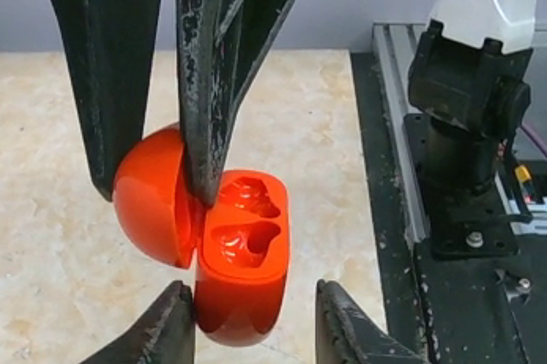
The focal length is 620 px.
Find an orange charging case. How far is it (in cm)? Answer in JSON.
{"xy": [238, 240], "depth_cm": 13.7}
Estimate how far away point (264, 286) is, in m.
0.128
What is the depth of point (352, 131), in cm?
63.3
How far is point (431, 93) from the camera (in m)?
0.477
